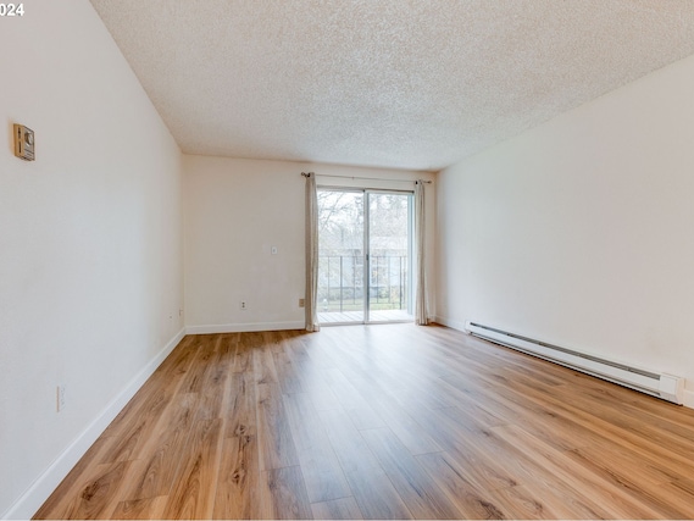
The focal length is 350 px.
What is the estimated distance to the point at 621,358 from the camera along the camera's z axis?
2.81 m

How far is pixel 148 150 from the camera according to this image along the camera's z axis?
3189 millimetres

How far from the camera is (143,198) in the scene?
9.88 ft

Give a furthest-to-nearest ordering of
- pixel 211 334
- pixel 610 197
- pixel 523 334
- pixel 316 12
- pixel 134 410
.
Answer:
pixel 211 334 → pixel 523 334 → pixel 610 197 → pixel 134 410 → pixel 316 12

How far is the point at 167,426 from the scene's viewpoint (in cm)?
219

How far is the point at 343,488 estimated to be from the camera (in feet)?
5.13

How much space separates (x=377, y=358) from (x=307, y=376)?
853 millimetres

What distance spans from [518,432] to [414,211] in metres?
4.01

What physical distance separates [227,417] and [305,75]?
2.52m

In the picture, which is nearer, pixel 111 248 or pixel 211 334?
pixel 111 248

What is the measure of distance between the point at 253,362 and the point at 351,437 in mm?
1794

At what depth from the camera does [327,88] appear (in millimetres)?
2892

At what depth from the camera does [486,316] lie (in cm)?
447

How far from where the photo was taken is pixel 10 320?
131 cm

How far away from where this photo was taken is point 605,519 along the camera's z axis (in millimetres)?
1323

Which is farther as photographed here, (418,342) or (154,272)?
(418,342)

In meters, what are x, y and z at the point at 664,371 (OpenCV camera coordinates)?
(2.35, 0.82, 2.51)

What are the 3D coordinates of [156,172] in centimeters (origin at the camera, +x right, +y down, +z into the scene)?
(-185, -86, 349)

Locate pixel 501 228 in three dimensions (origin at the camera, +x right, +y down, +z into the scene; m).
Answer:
(1.89, -0.39, 4.19)

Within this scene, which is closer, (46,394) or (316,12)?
(46,394)

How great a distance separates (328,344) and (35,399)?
3014 millimetres

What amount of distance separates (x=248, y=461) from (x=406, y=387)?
4.66 feet

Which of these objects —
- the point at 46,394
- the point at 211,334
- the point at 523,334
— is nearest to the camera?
the point at 46,394
